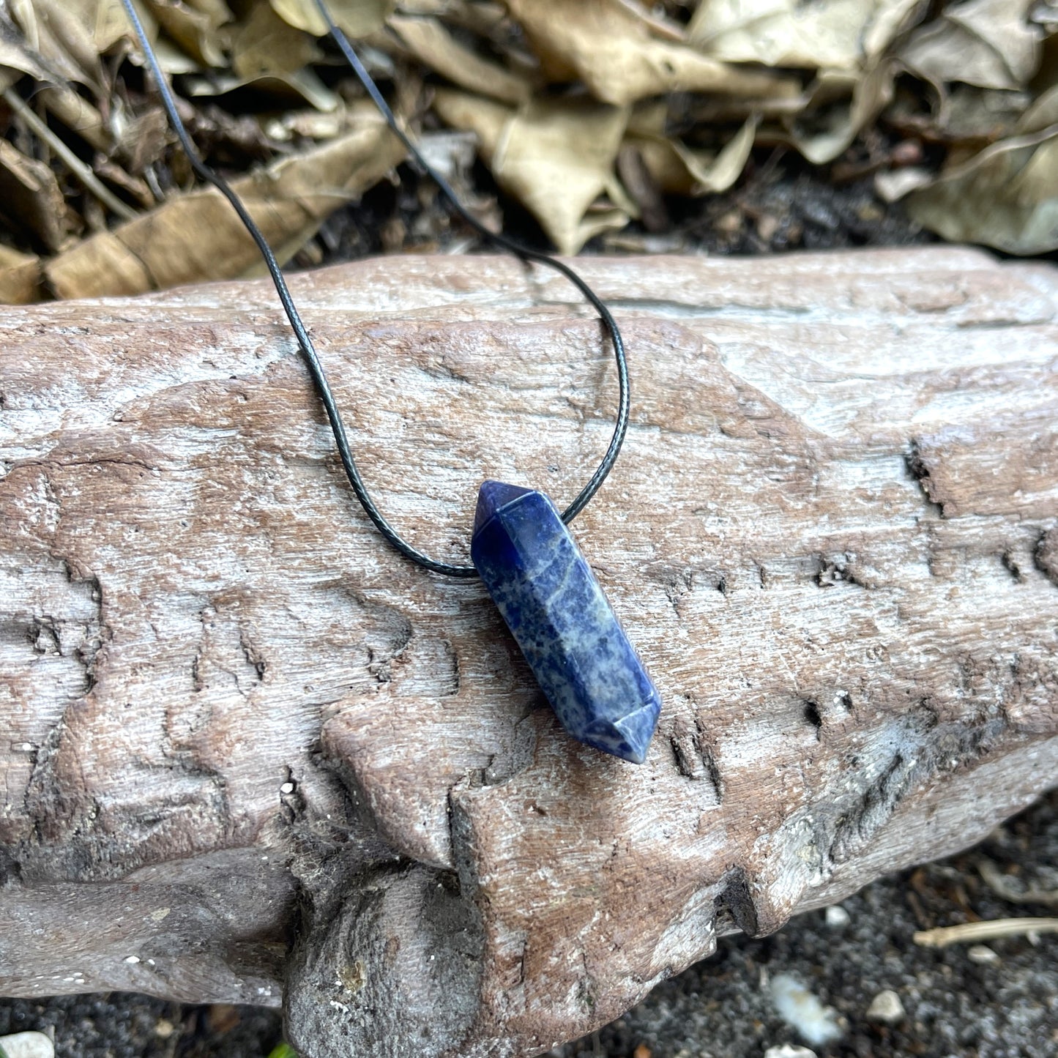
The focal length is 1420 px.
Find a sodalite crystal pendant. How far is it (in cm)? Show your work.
Position in the image: (563, 621)
Endpoints: (487, 482), (641, 763)
Span in the image = sqrt((641 - 487)^2 + (763 - 482)^2) = 320 px
Actual span: about 3.7 cm
Distance = focal length * actual span / span in the image = 1420 * 3.7 / 320 = 16.4 cm
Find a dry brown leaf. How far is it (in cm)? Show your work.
Position in the image: (217, 226)
Endpoints: (55, 290), (401, 150)
Span in the image = sqrt((401 - 55)^2 + (290 - 150)^2) = 373 px
Actual span: about 5.7 cm
Distance = focal length * actual span / span in the image = 1420 * 5.7 / 373 = 21.7 cm
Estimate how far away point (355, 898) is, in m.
0.168
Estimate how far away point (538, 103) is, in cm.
24.4
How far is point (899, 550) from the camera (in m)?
0.186
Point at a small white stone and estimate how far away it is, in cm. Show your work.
Position in the image: (804, 1010)
Endpoints: (772, 979), (838, 1039)
Span in the image = sqrt((838 - 772)^2 + (1039 - 979)^2) = 89 px
Actual span: about 1.3 cm
Distance = focal length * actual span / span in the image = 1420 * 1.3 / 89 = 20.7 cm
